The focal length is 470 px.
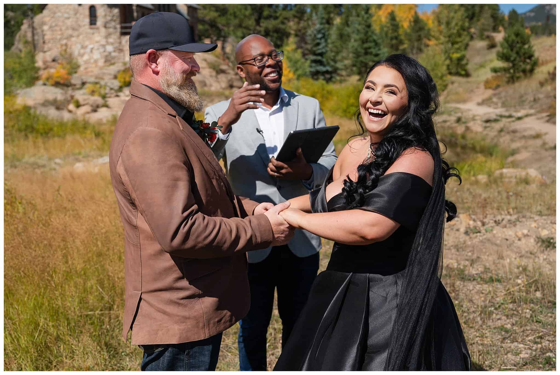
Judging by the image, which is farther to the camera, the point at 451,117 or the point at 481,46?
the point at 481,46

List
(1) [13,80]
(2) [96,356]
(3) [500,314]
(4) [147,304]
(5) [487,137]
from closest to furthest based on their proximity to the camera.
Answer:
(4) [147,304] → (2) [96,356] → (3) [500,314] → (5) [487,137] → (1) [13,80]

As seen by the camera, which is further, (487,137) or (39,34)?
(39,34)

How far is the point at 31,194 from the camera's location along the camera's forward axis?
724 cm

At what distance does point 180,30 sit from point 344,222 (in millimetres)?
1176

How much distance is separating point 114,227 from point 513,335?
4.49 m

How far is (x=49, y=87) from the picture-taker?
23078 millimetres

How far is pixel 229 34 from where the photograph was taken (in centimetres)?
3856

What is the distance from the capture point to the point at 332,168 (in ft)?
8.88

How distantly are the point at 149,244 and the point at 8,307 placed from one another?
8.89 ft

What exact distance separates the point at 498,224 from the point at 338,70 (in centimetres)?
3305

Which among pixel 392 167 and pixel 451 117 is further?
pixel 451 117

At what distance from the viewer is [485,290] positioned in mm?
4988

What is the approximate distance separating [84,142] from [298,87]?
12.6 m

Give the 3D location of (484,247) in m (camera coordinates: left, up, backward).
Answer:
(-2.76, -0.81, -6.30)

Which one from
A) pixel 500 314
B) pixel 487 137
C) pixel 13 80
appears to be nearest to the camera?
pixel 500 314

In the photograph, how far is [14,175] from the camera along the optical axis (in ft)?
30.5

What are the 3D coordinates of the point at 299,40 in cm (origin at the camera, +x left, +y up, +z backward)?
(-180, 1373, -4366)

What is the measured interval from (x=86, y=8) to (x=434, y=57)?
76.2ft

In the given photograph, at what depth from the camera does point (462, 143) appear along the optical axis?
15500 mm

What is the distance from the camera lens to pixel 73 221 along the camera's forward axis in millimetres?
5691

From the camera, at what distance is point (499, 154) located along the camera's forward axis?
13.9m

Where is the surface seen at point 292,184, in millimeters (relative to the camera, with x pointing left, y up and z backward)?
(-87, 22, -3258)
